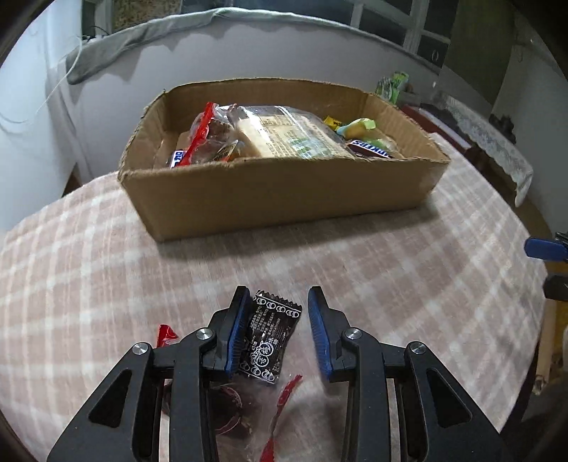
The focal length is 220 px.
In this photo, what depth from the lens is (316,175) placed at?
0.12 m

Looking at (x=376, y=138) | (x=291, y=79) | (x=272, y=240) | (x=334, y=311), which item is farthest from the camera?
(x=376, y=138)

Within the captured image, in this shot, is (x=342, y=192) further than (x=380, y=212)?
No

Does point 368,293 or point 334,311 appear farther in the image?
point 368,293

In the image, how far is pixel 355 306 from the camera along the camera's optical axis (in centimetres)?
12.9

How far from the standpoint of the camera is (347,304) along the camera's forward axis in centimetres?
12.9

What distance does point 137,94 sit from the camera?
1.272 ft

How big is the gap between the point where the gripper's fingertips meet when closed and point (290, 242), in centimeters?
3.8

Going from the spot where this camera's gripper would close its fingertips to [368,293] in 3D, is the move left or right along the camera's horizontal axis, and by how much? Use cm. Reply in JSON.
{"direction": "right", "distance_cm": 6.0}

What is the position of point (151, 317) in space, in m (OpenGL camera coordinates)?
(-0.078, -0.049, -0.110)

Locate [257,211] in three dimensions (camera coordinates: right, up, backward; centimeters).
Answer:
(-1.4, 1.6, -13.7)

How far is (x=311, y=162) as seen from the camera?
10.9cm

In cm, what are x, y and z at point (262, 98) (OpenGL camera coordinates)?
(-2.1, 16.1, -21.9)

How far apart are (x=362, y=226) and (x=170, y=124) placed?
0.733 ft

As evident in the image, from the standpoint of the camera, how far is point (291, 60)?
498mm

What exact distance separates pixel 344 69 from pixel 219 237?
0.77m

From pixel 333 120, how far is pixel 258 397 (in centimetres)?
28.4

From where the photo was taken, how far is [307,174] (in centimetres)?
11.7

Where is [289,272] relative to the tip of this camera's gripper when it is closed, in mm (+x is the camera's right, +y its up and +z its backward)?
(6, 12, -9)

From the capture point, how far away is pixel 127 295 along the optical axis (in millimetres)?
115

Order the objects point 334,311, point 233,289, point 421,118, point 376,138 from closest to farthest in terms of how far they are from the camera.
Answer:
point 334,311, point 233,289, point 376,138, point 421,118

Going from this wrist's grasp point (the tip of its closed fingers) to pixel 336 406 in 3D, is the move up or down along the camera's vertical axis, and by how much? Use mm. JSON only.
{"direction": "down", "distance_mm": 58}

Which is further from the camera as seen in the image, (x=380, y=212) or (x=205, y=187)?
(x=380, y=212)

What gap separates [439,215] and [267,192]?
0.19 m

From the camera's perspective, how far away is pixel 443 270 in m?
0.15

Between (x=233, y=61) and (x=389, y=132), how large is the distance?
48.5 centimetres

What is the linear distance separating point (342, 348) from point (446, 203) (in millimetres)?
237
